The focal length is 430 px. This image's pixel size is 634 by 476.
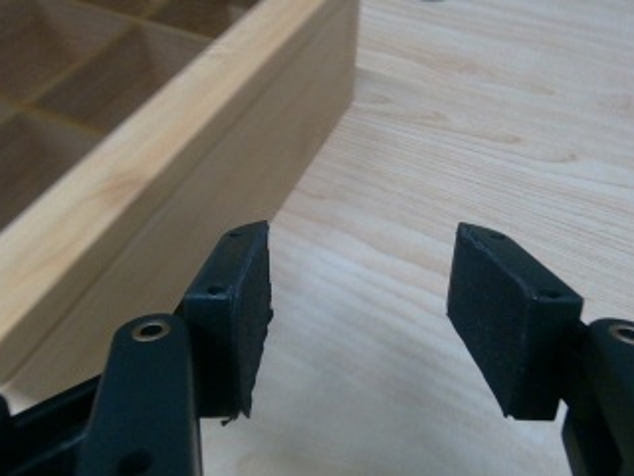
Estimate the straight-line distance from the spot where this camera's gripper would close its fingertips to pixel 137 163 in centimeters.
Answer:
7.0

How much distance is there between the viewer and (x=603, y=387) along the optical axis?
2.36 inches

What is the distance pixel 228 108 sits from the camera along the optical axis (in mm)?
149

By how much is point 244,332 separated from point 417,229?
16.0 cm

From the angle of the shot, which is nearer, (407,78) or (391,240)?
(391,240)

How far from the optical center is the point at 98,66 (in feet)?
0.611

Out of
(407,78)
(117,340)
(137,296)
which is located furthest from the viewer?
(407,78)

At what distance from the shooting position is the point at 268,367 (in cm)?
18.0

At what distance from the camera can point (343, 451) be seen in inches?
6.35

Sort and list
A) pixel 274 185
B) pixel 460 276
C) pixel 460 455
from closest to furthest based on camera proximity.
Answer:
pixel 460 276
pixel 460 455
pixel 274 185

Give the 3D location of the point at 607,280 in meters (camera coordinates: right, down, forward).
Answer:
(0.139, 0.020, 0.204)

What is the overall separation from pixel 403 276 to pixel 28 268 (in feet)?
0.494

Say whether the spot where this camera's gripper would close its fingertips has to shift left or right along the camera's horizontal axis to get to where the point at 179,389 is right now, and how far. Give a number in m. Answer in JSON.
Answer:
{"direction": "left", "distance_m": 0.027}

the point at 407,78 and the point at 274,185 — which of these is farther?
the point at 407,78

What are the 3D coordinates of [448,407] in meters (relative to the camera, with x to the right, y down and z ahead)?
(0.052, 0.067, 0.170)

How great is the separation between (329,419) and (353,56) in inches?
7.74

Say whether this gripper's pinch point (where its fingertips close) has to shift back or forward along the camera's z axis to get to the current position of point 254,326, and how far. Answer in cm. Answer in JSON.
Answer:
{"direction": "back", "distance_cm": 2.9}

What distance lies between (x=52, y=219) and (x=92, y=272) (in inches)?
0.70

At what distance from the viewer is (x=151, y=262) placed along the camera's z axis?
13.9cm

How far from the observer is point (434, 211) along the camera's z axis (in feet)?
0.750

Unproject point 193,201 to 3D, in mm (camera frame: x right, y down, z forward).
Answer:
(-43, -13, 149)

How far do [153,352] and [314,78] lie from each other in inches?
6.95

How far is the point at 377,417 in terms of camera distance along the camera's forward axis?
0.553ft

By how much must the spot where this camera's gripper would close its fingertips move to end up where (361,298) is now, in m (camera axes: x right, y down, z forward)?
(0.011, 0.021, 0.086)

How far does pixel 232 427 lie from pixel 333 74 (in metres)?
0.180

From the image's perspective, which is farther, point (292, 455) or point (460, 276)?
point (292, 455)

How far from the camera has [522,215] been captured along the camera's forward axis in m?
0.227
